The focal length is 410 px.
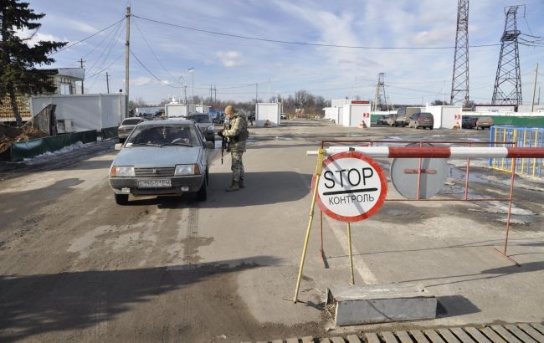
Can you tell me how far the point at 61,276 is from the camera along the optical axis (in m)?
4.51

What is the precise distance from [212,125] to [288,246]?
65.5ft

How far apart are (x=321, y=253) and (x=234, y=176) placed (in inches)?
173

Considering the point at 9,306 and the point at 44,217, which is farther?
the point at 44,217

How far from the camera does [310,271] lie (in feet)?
15.1

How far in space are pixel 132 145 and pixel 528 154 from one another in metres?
6.71

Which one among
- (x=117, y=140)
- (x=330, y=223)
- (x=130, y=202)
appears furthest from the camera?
(x=117, y=140)

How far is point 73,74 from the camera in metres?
39.3

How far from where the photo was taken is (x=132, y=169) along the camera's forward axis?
709 centimetres

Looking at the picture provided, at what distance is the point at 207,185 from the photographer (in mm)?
9727

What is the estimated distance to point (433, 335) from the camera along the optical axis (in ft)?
11.1

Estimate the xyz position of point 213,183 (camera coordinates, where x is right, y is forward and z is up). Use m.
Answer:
(-1.42, 10.10, -0.30)

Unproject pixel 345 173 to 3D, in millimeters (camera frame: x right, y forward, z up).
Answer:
(722, 4086, -21)

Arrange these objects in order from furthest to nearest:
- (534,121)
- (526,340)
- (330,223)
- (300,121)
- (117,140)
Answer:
(300,121) > (534,121) > (117,140) > (330,223) > (526,340)

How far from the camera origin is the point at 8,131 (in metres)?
20.2

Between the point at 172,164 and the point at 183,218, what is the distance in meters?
1.01

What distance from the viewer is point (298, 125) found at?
56719 millimetres

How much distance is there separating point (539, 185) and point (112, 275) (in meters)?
10.2

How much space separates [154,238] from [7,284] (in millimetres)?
1870

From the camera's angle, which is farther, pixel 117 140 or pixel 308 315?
pixel 117 140

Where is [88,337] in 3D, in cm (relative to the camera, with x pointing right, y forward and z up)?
(-148, 333, -133)

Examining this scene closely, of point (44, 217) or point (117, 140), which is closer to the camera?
point (44, 217)

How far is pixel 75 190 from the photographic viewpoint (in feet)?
31.6
